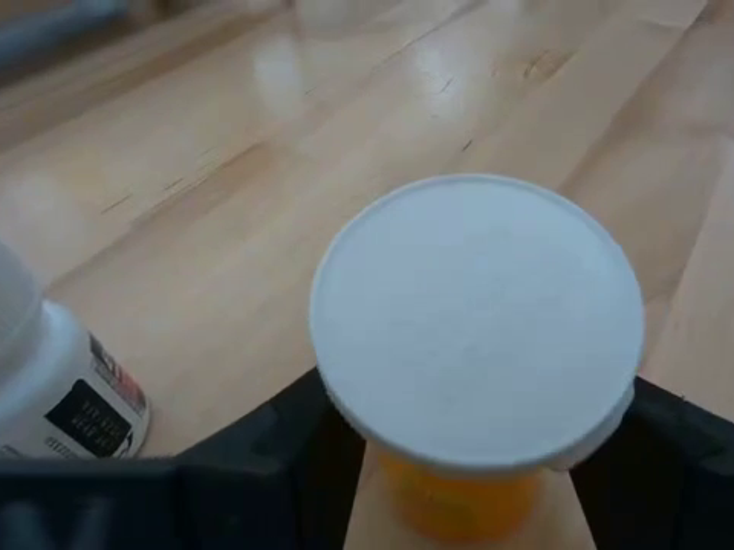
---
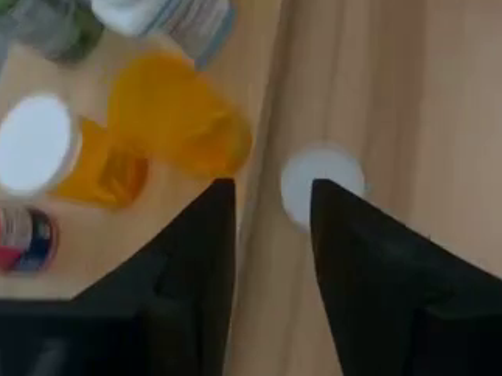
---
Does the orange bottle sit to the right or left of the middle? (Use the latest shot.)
Left.
